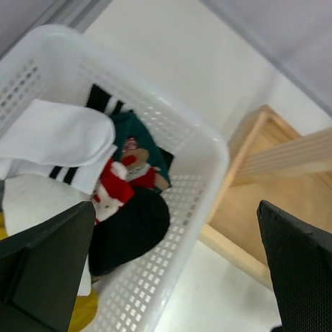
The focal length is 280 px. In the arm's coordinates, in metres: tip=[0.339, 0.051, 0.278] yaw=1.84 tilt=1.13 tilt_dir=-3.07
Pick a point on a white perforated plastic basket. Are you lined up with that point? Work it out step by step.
White perforated plastic basket: pixel (214, 154)
Where the gripper would land if lowered vertically: (112, 222)
Gap right in the image ≈ 0.119 m
Gap up in the image ≈ 0.084 m
Image right, in the arm's axes = (cos(yaw), sin(yaw)) = (cos(1.84), sin(1.84)) = (-0.266, 0.964)
Image up, in the arm's axes = (-sin(yaw), cos(yaw)) = (-0.964, -0.266)
Move = gap right · image right + gap up · image up = 0.119 · (-0.266, 0.964) + 0.084 · (-0.964, -0.266) = (-0.113, 0.092) m
Target = tip + move = (0.339, 0.051) + (-0.113, 0.092) = (0.226, 0.143) m
Distance to move = √((-0.113)² + 0.092²) = 0.146 m
Lined up (within 0.02 m)? 0.146 ≥ 0.02, so no
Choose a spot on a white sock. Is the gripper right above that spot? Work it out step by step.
White sock: pixel (53, 143)
Where the gripper would land if lowered vertically: (112, 222)
Gap right in the image ≈ -0.069 m
Gap up in the image ≈ 0.089 m
Image right, in the arm's axes = (cos(yaw), sin(yaw)) = (cos(1.84), sin(1.84)) = (-0.266, 0.964)
Image up, in the arm's axes = (-sin(yaw), cos(yaw)) = (-0.964, -0.266)
Move = gap right · image right + gap up · image up = -0.069 · (-0.266, 0.964) + 0.089 · (-0.964, -0.266) = (-0.067, -0.090) m
Target = tip + move = (0.339, 0.051) + (-0.067, -0.090) = (0.272, -0.039) m
Distance to move = √((-0.067)² + (-0.090)²) = 0.112 m
Lined up (within 0.02 m)? 0.112 ≥ 0.02, so no
